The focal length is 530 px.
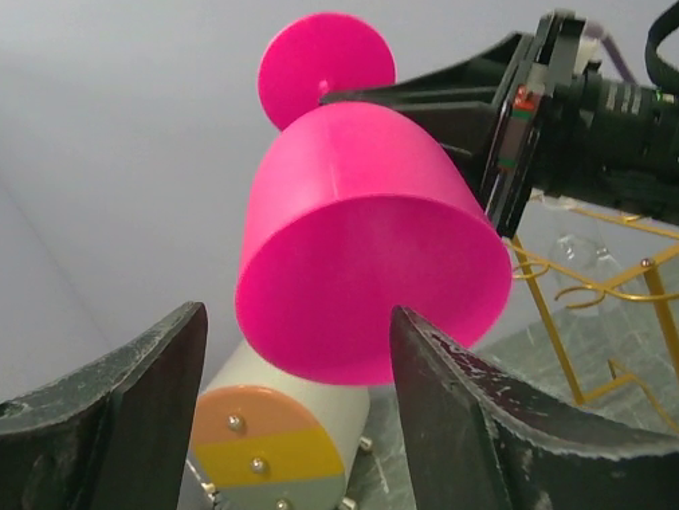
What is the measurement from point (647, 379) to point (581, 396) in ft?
0.39

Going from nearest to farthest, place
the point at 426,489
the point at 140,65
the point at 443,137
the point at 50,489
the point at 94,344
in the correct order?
the point at 50,489
the point at 426,489
the point at 443,137
the point at 140,65
the point at 94,344

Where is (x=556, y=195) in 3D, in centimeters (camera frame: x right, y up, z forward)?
(10.2, 2.8, 25.4)

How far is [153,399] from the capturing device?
0.10m

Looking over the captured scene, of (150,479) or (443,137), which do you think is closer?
(150,479)

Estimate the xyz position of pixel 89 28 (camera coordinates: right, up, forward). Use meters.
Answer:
(-0.358, 0.324, 0.721)

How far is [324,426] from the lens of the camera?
0.68 metres

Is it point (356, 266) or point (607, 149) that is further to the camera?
point (607, 149)

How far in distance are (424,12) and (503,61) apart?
23.68 inches

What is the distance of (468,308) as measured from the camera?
16.8cm

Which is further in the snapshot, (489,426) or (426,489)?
(426,489)

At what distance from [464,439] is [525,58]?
0.21 meters

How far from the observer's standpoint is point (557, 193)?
9.95 inches

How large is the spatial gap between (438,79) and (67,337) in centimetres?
68.7

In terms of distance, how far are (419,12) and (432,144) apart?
2.323 feet

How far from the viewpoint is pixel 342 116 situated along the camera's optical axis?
0.18 m

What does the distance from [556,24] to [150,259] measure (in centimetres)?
71.6

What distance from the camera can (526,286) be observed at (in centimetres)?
97.3

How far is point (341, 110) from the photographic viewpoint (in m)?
0.18

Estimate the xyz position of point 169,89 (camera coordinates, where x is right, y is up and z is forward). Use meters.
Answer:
(-0.254, 0.248, 0.765)

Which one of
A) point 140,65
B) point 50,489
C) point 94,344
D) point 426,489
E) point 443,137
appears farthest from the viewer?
point 94,344

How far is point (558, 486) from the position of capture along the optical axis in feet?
0.20

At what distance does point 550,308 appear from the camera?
997mm
